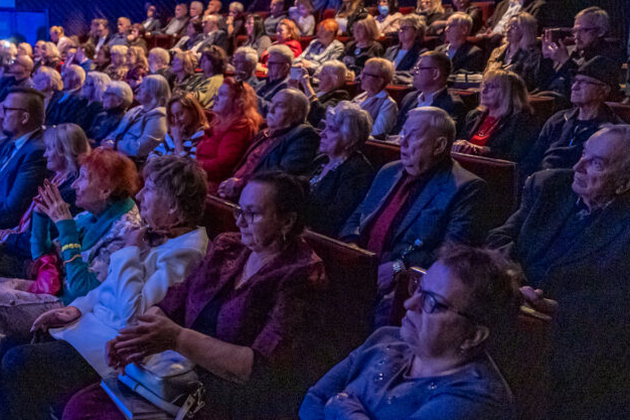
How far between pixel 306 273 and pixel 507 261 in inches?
18.0

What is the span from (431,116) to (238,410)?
4.10 ft

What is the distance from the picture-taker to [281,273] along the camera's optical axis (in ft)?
5.08

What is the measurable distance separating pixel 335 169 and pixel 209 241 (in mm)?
866

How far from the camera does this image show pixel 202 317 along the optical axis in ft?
5.40

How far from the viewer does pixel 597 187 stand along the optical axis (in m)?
2.04

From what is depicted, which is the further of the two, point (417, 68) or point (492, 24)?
point (492, 24)

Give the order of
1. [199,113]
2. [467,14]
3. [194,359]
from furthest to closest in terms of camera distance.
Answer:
[467,14], [199,113], [194,359]

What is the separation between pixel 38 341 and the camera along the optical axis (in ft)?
6.17

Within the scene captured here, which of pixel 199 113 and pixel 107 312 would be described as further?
pixel 199 113

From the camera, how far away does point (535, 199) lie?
7.31 feet

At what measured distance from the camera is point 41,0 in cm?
1077

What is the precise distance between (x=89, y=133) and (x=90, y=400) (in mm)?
3505

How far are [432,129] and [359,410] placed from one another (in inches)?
50.6

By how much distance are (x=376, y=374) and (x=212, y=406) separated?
0.46 meters

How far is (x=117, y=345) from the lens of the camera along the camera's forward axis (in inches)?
57.0

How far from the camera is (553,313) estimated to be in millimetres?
1623

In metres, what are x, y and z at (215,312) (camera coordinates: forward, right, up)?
(1.64, -0.25, -0.26)

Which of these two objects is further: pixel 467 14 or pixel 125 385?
pixel 467 14

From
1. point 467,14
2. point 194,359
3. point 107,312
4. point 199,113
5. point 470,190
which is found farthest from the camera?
point 467,14

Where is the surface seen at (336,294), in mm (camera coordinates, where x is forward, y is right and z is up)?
(1674, 52, -212)

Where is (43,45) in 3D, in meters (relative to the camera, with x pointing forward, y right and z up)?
(7.61, -3.25, 1.97)

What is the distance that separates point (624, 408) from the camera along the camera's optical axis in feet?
6.38
